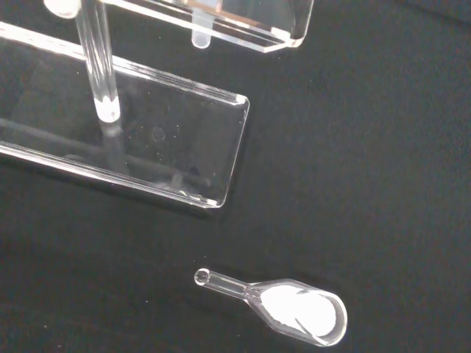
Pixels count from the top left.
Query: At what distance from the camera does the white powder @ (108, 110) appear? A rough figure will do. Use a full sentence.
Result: The camera depth at the white powder @ (108, 110) is 32 cm.
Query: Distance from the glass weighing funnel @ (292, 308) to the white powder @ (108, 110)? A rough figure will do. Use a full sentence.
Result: A string stretched from the white powder @ (108, 110) to the glass weighing funnel @ (292, 308) would measure 19 cm.
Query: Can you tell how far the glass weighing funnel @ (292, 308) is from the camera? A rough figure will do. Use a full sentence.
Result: In this image, the depth of the glass weighing funnel @ (292, 308) is roughly 31 cm.
